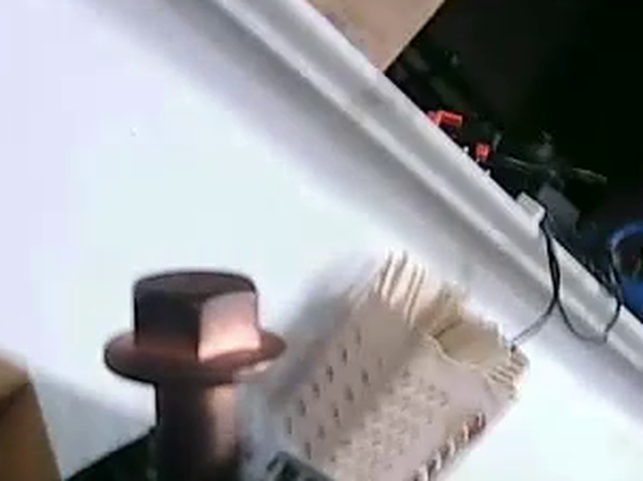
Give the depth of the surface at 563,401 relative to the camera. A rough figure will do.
37 inches
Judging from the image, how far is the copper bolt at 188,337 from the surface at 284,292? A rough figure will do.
22 inches
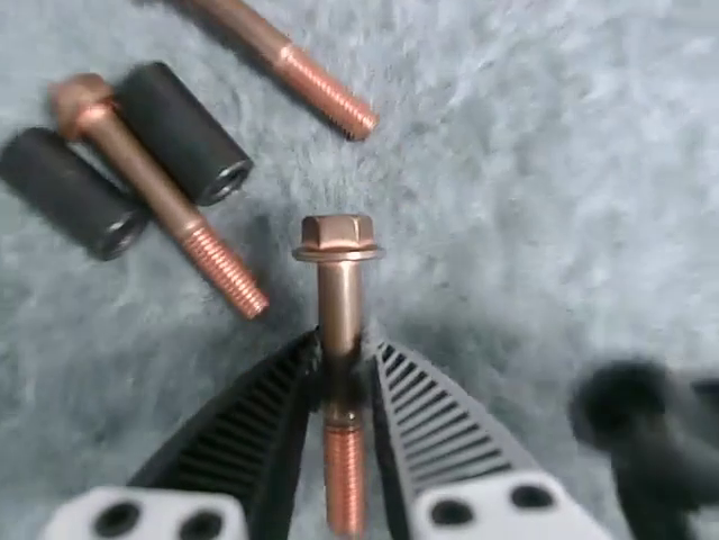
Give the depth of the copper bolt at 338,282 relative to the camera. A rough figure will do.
4 inches
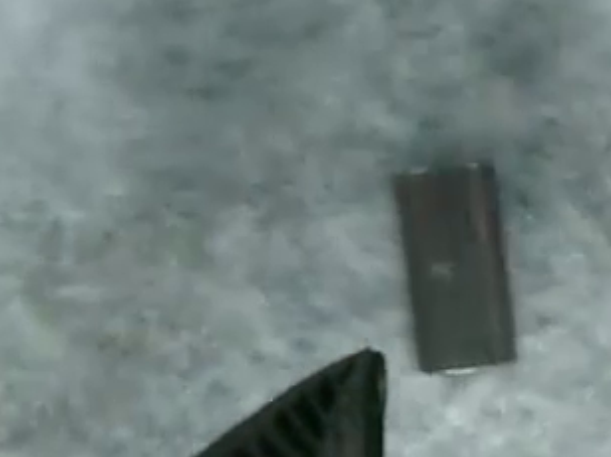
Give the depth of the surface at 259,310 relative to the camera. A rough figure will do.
6 inches
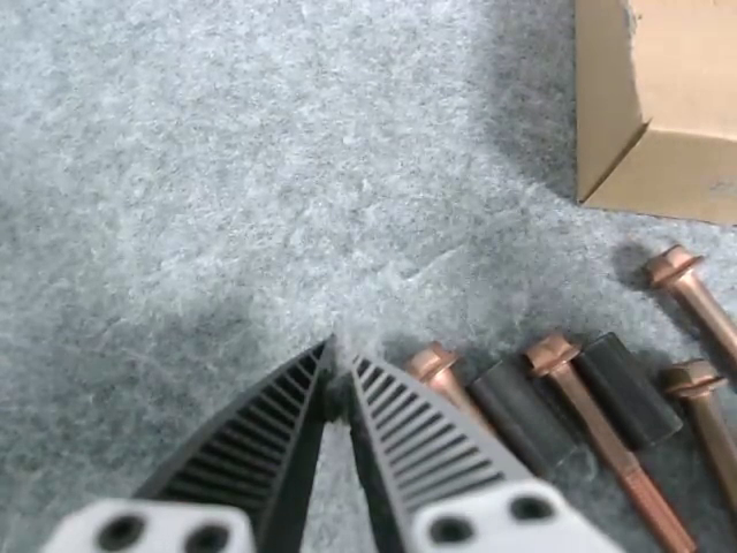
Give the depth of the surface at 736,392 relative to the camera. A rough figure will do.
7 inches
